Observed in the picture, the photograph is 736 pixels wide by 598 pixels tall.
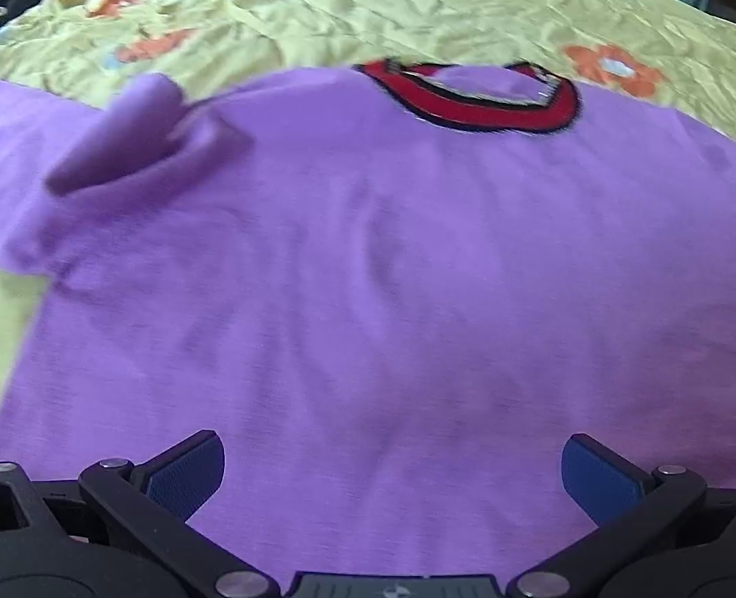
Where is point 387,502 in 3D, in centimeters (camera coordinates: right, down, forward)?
(0.7, 7.6, 18.1)

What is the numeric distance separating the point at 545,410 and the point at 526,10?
470mm

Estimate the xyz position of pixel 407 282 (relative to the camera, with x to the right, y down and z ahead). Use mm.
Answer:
(19, -8, 244)

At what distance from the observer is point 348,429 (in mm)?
200

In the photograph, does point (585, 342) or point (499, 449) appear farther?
point (585, 342)

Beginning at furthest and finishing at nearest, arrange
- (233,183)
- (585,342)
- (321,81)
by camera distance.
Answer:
(321,81)
(233,183)
(585,342)

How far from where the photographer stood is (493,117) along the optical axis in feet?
1.05

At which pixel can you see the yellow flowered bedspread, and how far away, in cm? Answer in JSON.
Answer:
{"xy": [278, 7], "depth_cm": 46.0}

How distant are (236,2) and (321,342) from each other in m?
0.44

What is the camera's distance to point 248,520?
0.581 feet

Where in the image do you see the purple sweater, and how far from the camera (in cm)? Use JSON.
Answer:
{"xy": [373, 282], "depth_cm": 24.5}

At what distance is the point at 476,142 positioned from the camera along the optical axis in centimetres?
30.8

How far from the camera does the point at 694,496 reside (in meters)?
0.07

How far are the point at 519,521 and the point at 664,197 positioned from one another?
226 mm

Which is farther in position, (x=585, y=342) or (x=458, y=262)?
(x=458, y=262)

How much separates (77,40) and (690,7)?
81.6 cm

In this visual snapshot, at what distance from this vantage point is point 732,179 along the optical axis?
0.970 feet

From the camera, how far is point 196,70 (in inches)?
14.92

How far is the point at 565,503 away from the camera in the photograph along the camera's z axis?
0.577ft
